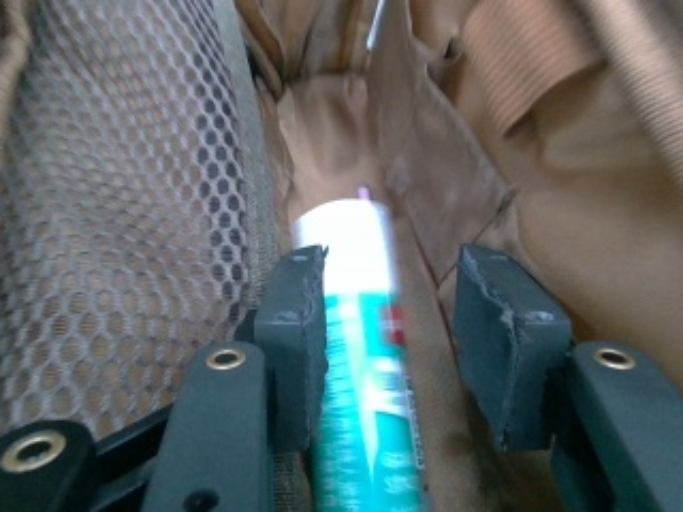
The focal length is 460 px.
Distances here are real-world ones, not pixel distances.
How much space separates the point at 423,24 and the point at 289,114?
2.81 inches

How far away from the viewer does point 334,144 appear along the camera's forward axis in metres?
0.160

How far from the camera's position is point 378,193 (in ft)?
0.489

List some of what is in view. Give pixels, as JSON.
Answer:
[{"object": "tube", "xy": [361, 363]}]

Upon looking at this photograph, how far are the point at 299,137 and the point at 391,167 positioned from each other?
38 mm

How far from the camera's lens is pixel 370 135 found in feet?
0.520

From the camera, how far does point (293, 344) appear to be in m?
0.073

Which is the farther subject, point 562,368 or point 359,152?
point 359,152

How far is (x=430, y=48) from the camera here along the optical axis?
106 millimetres

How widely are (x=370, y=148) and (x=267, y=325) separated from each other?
0.325 feet

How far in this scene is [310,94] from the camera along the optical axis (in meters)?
0.168

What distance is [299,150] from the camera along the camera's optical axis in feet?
0.527

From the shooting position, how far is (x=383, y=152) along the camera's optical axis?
15.0 cm

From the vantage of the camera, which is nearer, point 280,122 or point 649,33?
point 649,33

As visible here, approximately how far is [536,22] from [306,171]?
0.095m

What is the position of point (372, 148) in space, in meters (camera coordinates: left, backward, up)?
(-0.011, -0.157, 0.036)

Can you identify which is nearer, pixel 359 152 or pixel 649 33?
pixel 649 33

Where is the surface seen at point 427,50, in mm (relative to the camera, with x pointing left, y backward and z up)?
(-20, -107, 48)
